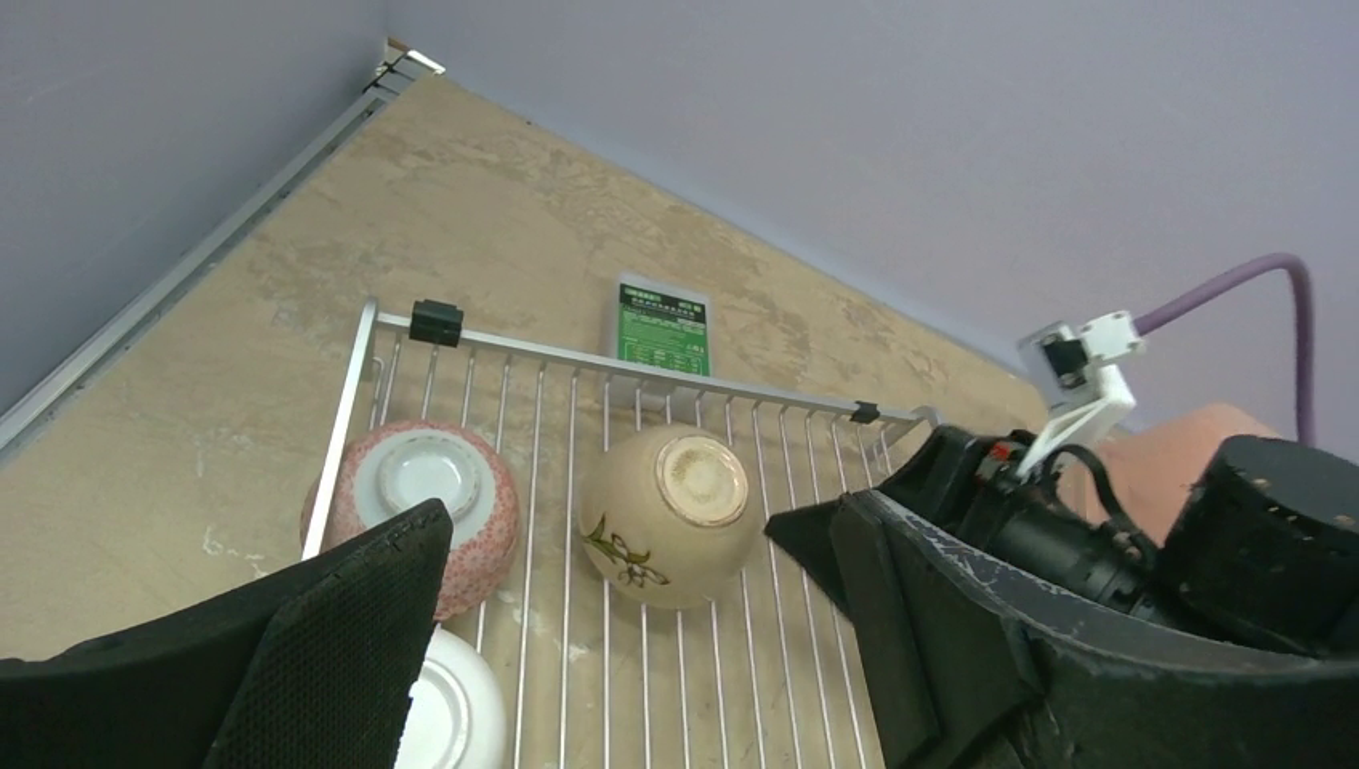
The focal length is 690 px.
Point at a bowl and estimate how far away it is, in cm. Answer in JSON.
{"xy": [667, 524], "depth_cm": 38.4}
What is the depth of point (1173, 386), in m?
0.778
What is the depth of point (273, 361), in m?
0.451
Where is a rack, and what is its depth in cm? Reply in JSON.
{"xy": [720, 684], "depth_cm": 44.9}
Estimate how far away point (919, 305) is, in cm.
76.2
